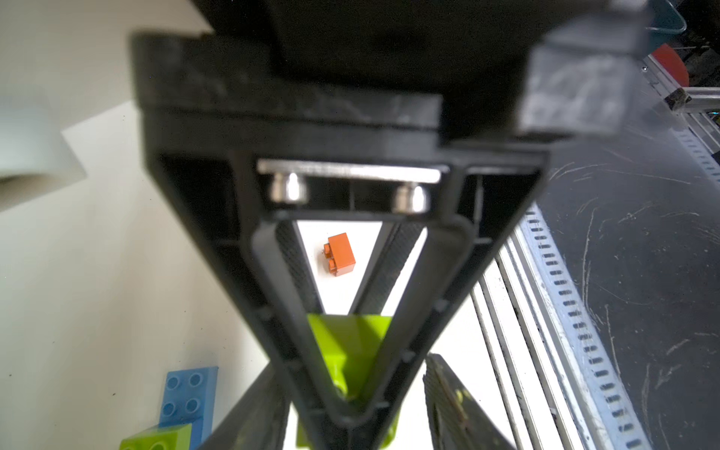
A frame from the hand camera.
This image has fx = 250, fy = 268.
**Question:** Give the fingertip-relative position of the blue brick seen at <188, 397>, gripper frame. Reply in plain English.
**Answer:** In gripper coordinates, the offset from the fingertips to the blue brick seen at <188, 397> is 132mm left, 112mm down and 55mm forward.

